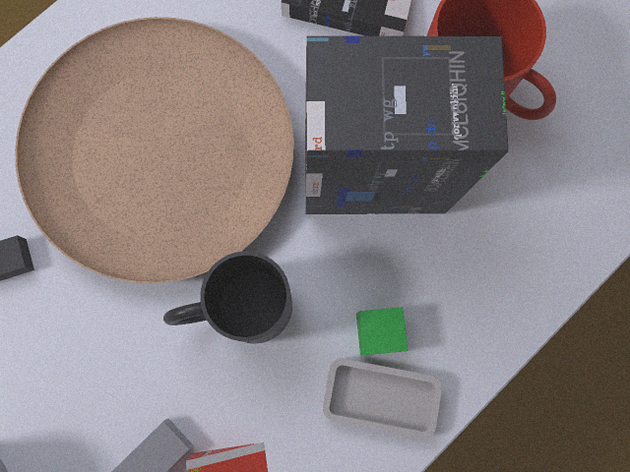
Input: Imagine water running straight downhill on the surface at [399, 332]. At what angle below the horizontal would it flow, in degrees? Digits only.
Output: 0
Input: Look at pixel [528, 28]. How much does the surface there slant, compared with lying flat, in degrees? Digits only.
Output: 90
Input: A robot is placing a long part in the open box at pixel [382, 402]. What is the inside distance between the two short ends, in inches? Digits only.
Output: 3.4
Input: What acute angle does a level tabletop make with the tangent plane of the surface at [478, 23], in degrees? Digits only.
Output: 90
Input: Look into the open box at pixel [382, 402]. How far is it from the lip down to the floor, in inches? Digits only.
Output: 0.6
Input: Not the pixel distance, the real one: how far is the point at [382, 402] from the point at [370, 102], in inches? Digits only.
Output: 10.8
